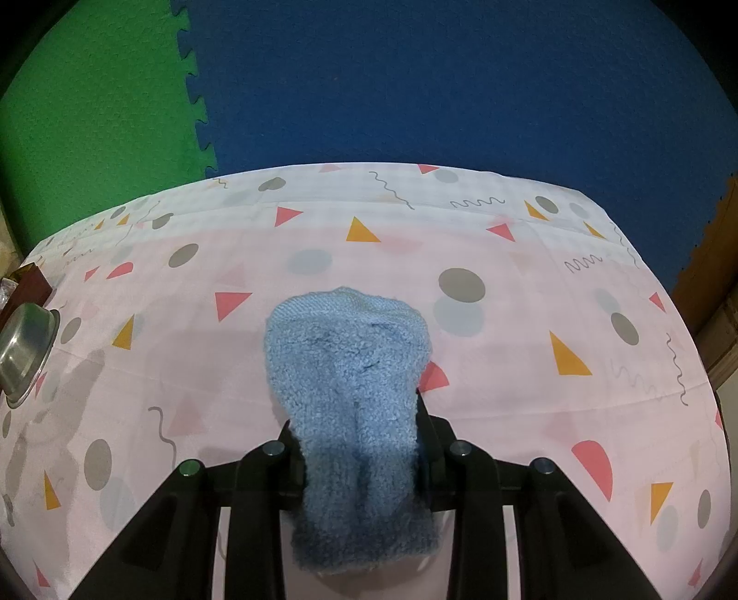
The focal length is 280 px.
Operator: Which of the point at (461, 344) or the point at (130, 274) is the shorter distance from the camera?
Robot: The point at (461, 344).
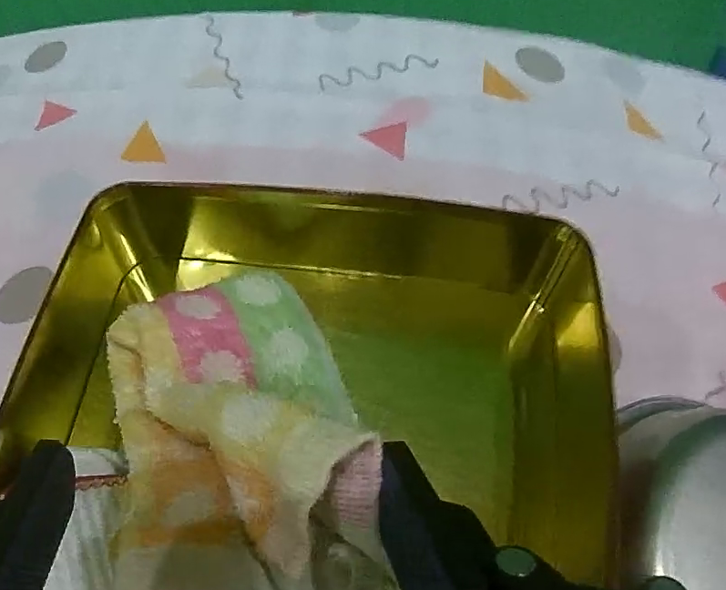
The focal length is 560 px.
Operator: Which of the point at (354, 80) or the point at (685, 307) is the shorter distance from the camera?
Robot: The point at (685, 307).
